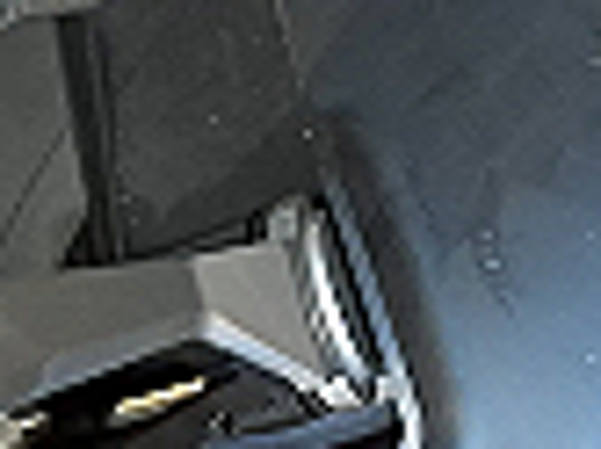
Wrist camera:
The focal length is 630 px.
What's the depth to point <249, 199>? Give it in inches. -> It's about 18.4 in away.
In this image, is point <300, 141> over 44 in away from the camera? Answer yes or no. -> no
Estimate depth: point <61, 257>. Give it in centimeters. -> Roughly 48.3 cm.
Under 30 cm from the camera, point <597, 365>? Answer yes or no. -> no
